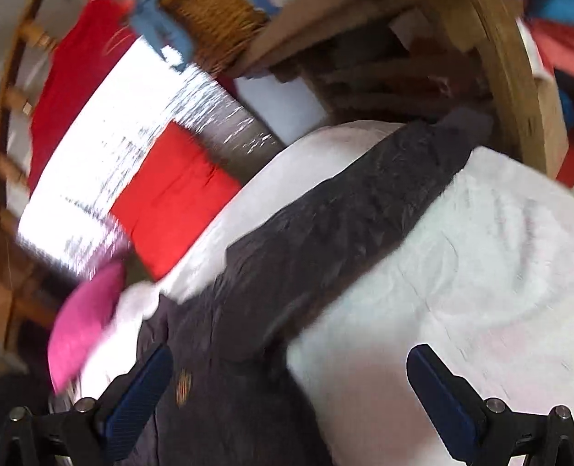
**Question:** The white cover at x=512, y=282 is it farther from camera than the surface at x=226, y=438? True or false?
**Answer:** False.

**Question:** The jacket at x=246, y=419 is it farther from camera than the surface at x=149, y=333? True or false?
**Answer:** False.

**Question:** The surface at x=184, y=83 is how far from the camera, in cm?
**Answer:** 78.3 centimetres.

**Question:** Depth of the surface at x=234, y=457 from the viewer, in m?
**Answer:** 0.201 metres.

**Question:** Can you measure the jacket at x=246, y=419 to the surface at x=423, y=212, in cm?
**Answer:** 26.9 centimetres.

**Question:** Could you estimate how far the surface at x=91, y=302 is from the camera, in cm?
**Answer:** 64.6 centimetres.

